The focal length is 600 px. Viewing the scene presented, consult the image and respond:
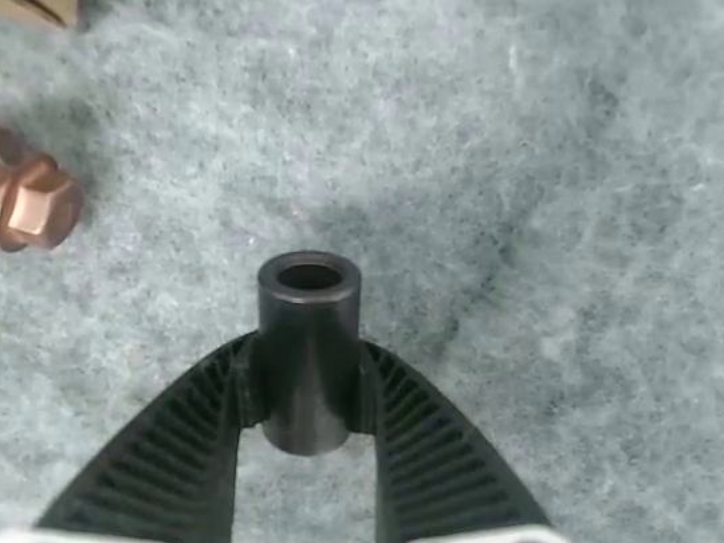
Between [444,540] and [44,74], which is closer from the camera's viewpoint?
[444,540]

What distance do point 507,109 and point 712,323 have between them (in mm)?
68

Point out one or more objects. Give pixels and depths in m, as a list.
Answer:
- black sleeve [310, 339]: 0.107 m
- copper bolt [7, 192]: 0.109 m

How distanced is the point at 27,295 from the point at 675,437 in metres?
0.15

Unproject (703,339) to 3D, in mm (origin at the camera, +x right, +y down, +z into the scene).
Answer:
(78, 16, 141)

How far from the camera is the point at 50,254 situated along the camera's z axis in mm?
128

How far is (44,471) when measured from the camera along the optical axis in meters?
0.13

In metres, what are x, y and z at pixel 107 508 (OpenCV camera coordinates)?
(-0.034, 0.032, 0.082)

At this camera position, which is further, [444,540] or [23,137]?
[23,137]

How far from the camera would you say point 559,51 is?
0.428 ft

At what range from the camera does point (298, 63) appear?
0.418 ft

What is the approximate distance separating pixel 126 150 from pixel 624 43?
109 millimetres

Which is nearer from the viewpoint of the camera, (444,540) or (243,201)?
(444,540)

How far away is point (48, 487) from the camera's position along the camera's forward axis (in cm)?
13.4

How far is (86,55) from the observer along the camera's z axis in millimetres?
124

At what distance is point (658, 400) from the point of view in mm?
142

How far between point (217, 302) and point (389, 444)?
0.175ft

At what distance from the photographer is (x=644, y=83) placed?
13.3cm
